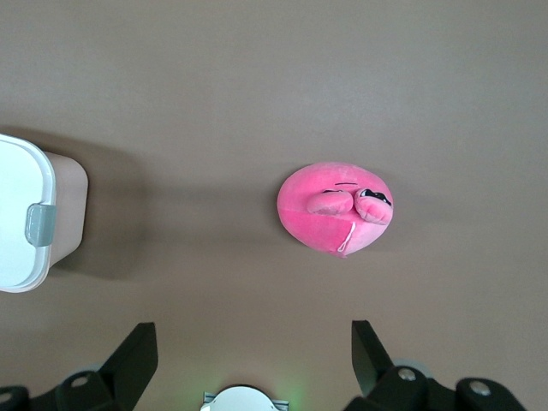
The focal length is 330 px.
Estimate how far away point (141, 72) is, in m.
0.593
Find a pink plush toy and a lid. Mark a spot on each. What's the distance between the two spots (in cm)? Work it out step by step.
Pink plush toy: pixel (336, 205), depth ≈ 43.1 cm
Lid: pixel (27, 175), depth ≈ 48.6 cm
Offset in the image plane ≈ 44.8 cm
Depth offset = 48.6 - 43.1 = 5.5 cm
Straight-line distance = √(offset in the image plane² + depth offset²) = √(44.8² + 5.5²) = 45.1 cm
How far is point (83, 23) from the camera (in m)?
0.582
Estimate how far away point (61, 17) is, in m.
0.582
